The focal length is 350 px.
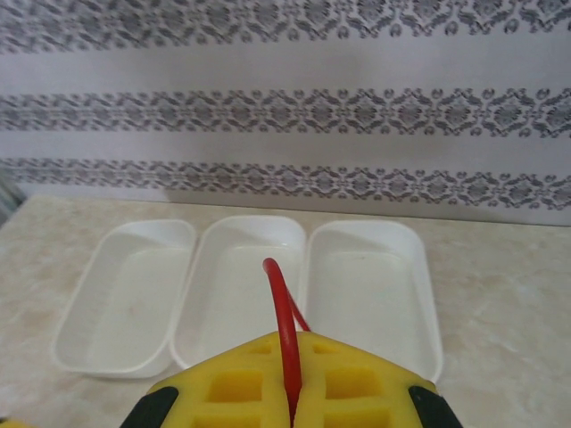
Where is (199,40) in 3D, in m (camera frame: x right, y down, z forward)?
(-0.111, -0.228, 0.448)

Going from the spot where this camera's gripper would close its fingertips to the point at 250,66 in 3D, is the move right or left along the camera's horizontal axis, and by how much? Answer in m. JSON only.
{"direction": "left", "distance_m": 0.047}

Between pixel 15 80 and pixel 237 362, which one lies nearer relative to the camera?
pixel 237 362

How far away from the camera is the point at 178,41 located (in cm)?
45.4

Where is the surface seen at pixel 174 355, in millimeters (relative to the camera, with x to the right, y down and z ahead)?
(-135, 167, 424)

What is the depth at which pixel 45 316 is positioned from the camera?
562 mm

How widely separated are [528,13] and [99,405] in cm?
68.6

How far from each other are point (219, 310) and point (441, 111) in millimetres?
419

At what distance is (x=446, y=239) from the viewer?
1.864ft

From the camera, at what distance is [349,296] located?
0.518m

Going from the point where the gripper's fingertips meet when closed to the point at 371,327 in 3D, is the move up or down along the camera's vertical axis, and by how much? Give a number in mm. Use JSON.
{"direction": "down", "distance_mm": 116}

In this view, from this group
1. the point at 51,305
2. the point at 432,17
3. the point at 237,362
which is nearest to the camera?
the point at 237,362

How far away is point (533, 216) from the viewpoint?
0.557 meters

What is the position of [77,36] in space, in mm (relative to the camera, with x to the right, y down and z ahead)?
(-285, -248, 474)

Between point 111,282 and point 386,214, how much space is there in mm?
478

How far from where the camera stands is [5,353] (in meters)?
0.525

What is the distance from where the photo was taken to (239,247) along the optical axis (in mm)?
598

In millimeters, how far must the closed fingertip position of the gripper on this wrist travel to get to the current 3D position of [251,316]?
439

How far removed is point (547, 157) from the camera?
477mm

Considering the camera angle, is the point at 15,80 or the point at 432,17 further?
the point at 15,80

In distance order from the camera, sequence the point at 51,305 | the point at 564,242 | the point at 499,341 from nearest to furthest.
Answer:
1. the point at 499,341
2. the point at 564,242
3. the point at 51,305

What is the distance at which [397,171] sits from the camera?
54.5 centimetres

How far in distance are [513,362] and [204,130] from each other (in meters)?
0.537

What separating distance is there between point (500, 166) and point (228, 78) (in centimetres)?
40.6

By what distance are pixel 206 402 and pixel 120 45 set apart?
535mm

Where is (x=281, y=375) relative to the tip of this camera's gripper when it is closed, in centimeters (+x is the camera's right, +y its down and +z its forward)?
(-0.1, -0.5, -2.5)

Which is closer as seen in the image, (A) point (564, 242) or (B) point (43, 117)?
(A) point (564, 242)
